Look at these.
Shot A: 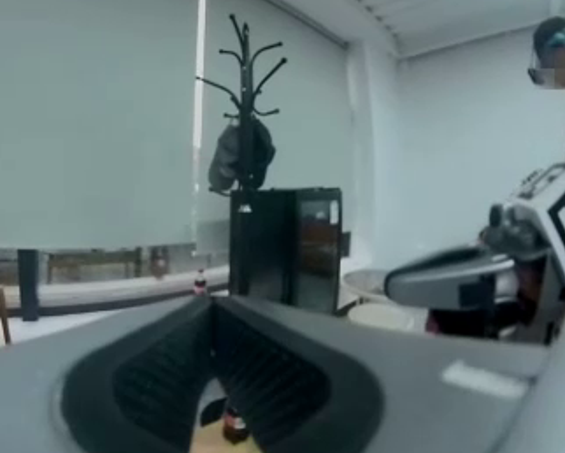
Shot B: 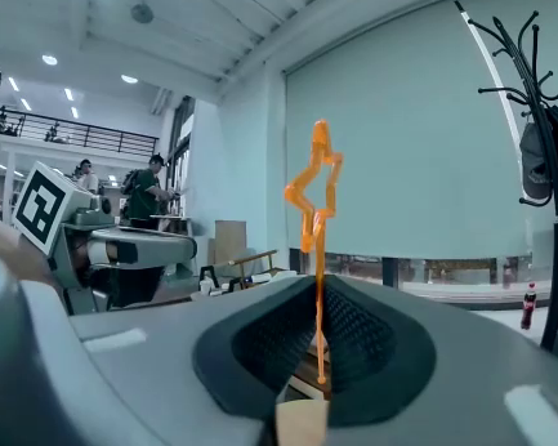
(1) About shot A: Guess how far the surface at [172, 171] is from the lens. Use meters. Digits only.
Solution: 1.23
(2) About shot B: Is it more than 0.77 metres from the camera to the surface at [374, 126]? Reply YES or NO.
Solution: YES.
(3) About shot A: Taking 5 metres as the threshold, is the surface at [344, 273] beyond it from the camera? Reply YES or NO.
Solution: NO.
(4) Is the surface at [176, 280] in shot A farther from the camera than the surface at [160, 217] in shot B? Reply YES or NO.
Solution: NO.
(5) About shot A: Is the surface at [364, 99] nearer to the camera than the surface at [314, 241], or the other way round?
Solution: surface at [314, 241]
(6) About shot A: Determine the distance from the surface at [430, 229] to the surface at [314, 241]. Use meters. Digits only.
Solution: 2.49
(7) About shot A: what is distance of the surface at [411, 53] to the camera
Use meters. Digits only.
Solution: 2.77
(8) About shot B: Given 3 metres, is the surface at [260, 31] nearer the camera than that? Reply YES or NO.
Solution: YES.
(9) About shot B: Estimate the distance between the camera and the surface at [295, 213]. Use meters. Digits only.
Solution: 1.69
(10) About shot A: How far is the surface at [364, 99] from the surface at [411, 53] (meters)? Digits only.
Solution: 1.16
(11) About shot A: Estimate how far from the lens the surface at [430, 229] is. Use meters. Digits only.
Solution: 3.10
